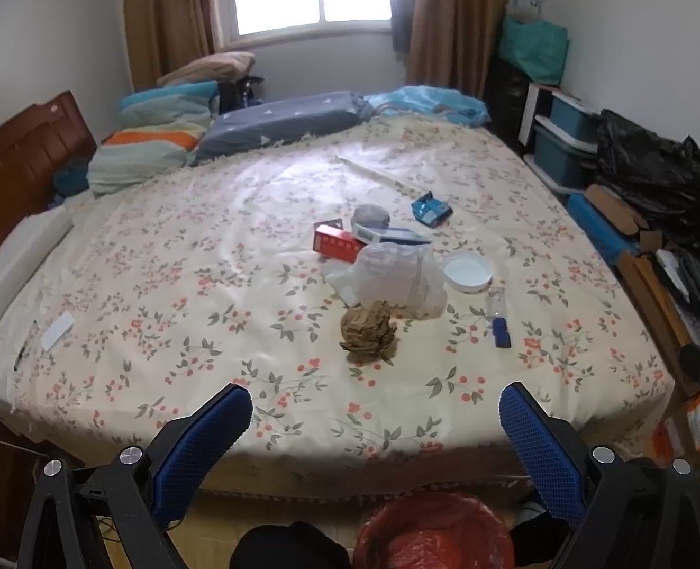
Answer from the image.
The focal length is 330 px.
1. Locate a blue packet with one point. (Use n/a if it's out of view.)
(432, 210)
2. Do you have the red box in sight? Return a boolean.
True
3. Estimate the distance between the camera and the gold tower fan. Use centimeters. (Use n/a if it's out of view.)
n/a
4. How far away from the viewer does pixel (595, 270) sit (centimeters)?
~52.1 cm
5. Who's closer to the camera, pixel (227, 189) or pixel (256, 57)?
Pixel (227, 189)
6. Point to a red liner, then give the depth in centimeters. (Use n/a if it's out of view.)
(434, 552), 60.3 cm
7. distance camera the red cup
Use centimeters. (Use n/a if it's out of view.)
n/a
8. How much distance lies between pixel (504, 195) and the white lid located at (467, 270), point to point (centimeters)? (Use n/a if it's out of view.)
~32.4 cm
